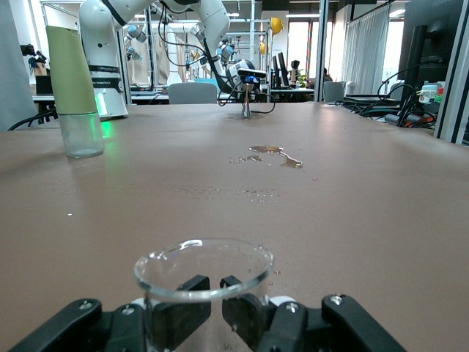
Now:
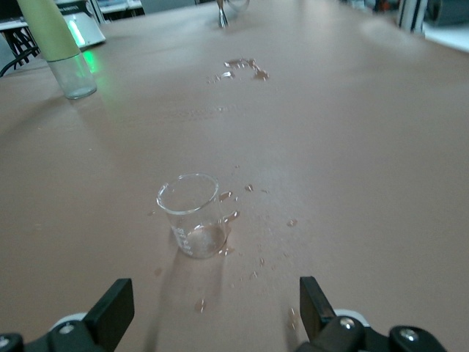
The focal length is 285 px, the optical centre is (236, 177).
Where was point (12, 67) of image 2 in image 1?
[26, 123]
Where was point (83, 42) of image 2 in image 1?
[106, 112]
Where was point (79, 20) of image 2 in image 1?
[108, 93]
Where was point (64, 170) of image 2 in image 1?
[18, 236]
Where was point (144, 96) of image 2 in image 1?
[155, 166]
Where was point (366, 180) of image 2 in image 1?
out of view
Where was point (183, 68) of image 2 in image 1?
[203, 146]
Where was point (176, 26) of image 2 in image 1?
[199, 114]
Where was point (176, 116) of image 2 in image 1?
[189, 191]
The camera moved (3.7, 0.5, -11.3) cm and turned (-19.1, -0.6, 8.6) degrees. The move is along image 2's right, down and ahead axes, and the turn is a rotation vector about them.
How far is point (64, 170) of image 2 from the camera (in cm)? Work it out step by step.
Same point in image 1: (18, 236)
Lens distortion: small
With the camera's turn undone = (18, 236) rotated by (19.1, 0.6, -8.6) degrees = (33, 171)
Parallax in x = 33 − 64 = -31 px
Pixels from centre = 33 − 236 = -203 px
Depth = (focal length × move right − pixels from centre × move ahead) ÷ parallax = (285 × 3.7 − (-203) × (-11.3)) ÷ (-31) = (1054.5 − 2293.9) ÷ (-31) = -1239.4 ÷ (-31) = 40.0 cm
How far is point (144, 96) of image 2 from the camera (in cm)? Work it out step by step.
Same point in image 1: (155, 166)
Lens distortion: small
With the camera's turn undone = (155, 166) rotated by (19.1, 0.6, -8.6) degrees = (145, 80)
Parallax in y = 80 − 96 = -16 px
Pixels from centre = 80 − 177 = -97 px
Depth = (focal length × move down − pixels from centre × move ahead) ÷ parallax = (285 × 0.5 − (-97) × (-11.3)) ÷ (-16) = (142.5 − 1096.1) ÷ (-16) = -953.6 ÷ (-16) = 59.6 cm
